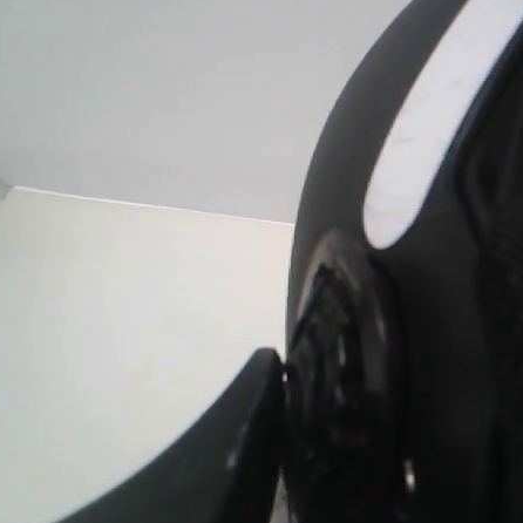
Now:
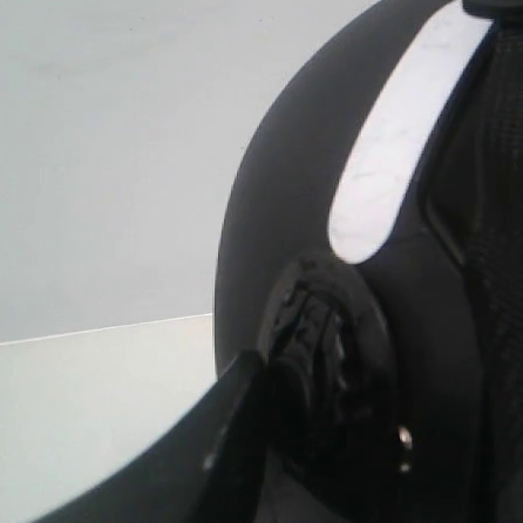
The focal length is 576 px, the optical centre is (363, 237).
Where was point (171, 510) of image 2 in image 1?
on the gripper
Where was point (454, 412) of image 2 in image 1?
on the gripper
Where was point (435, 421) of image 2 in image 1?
moved
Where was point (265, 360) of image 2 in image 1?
on the gripper
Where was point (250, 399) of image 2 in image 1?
on the gripper
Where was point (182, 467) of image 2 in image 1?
on the gripper
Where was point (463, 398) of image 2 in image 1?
on the gripper
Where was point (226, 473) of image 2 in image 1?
on the gripper
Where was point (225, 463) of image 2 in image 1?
on the gripper
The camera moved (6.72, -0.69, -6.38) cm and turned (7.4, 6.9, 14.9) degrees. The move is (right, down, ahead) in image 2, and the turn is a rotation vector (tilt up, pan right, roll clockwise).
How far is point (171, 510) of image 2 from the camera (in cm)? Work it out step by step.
Match in image 1: it moves with the camera, so can't triangulate
Estimated depth: about 6.4 cm
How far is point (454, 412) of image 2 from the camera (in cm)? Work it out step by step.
Match in image 1: it moves with the camera, so can't triangulate
Estimated depth: about 8.6 cm
